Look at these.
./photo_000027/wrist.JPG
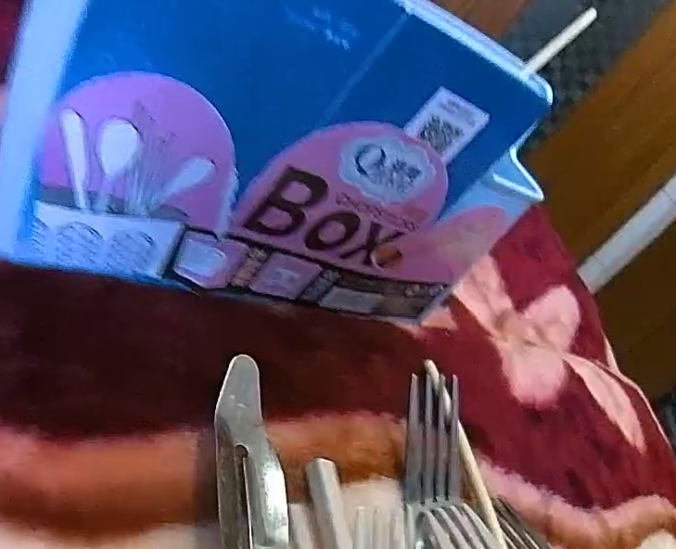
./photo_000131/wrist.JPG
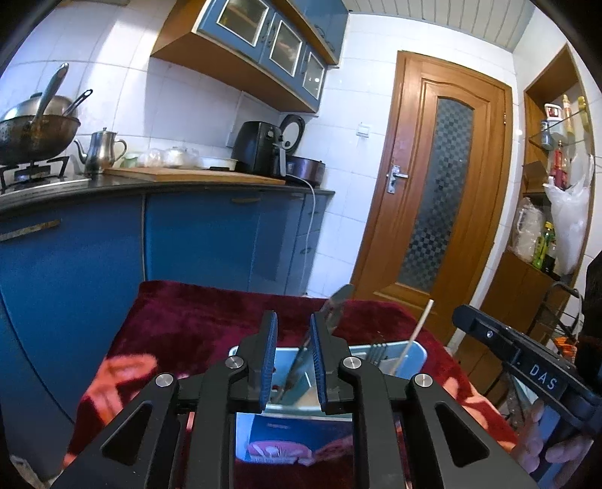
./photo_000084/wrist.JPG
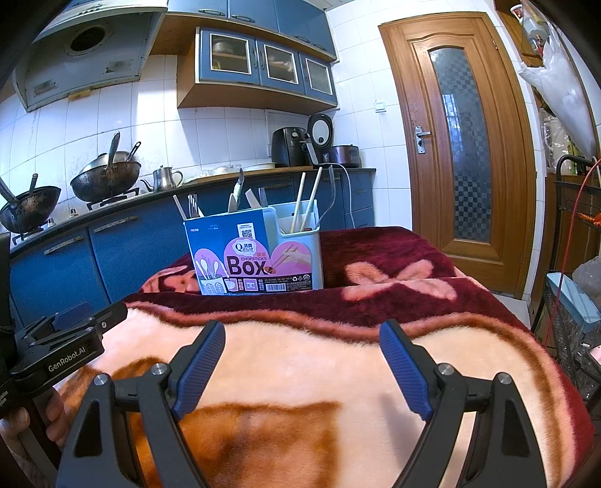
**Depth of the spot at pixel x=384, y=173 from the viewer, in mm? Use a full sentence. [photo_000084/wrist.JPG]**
From the lens, the spot at pixel x=384, y=173 is about 1441 mm away.

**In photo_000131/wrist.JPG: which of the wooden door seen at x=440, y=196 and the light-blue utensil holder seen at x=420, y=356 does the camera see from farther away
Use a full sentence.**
Comparing the light-blue utensil holder seen at x=420, y=356 and the wooden door seen at x=440, y=196, the more distant object is the wooden door.

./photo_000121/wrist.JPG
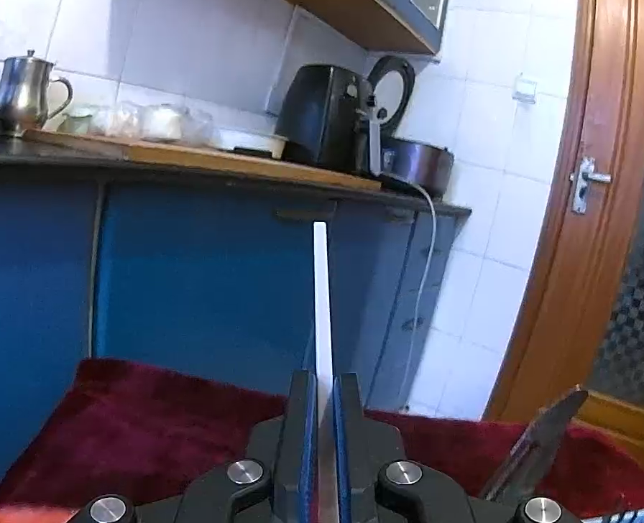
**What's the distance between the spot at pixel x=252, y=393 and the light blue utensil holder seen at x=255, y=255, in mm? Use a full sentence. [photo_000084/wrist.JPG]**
Measured in 3D, the distance from the spot at pixel x=252, y=393 to the light blue utensil holder seen at x=255, y=255 is 173 mm.

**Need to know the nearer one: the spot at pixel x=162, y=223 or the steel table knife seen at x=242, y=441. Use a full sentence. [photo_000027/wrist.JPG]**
Of the spot at pixel x=162, y=223 and the steel table knife seen at x=242, y=441, the shallower in depth is the steel table knife seen at x=242, y=441.

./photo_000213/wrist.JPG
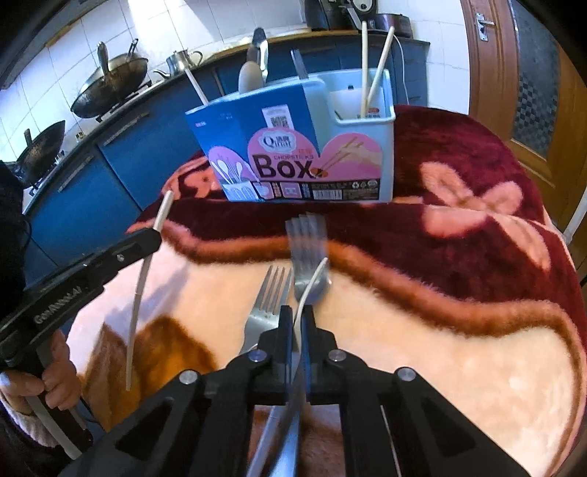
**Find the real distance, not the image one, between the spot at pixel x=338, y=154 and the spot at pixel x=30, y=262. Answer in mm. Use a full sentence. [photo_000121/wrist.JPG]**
The straight-line distance between the spot at pixel x=338, y=154 and the spot at pixel x=30, y=262 is 835 mm.

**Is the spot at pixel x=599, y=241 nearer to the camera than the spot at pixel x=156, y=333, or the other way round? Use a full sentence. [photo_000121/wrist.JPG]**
Weighing the spot at pixel x=156, y=333 against the spot at pixel x=599, y=241 for camera distance, the nearer is the spot at pixel x=156, y=333.

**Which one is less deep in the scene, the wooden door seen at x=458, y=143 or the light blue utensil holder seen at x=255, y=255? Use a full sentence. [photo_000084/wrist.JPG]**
Out of the wooden door seen at x=458, y=143 and the light blue utensil holder seen at x=255, y=255, closest to the camera is the light blue utensil holder.

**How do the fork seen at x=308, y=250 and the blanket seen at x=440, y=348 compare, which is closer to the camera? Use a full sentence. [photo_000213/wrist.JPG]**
In the depth comparison of the fork seen at x=308, y=250 and the blanket seen at x=440, y=348, the closer one is the blanket.

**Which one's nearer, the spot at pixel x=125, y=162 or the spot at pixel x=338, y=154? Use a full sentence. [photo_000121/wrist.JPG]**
Comparing how far the spot at pixel x=125, y=162 and the spot at pixel x=338, y=154 are from the camera, the nearer is the spot at pixel x=125, y=162.

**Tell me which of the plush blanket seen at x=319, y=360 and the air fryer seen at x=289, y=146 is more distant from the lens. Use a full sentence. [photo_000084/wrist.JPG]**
Of the two, the plush blanket seen at x=319, y=360 and the air fryer seen at x=289, y=146, the farther is the air fryer.

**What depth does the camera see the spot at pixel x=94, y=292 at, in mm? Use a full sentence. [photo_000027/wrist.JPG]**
From the lens, the spot at pixel x=94, y=292 is about 158 mm away.

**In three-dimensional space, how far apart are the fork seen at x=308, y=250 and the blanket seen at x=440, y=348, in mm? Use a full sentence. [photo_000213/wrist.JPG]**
Going straight from the fork seen at x=308, y=250 to the blanket seen at x=440, y=348 covers 112 mm.

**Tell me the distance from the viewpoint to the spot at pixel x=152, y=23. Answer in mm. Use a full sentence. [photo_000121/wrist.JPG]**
The spot at pixel x=152, y=23 lies at roughly 891 mm from the camera.

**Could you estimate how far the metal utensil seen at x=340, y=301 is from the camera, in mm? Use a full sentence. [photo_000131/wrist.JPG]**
The distance from the camera to the metal utensil seen at x=340, y=301 is 173 mm.

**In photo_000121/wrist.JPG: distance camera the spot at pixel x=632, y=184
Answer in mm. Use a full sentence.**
The camera's distance to the spot at pixel x=632, y=184 comes out to 1112 mm.

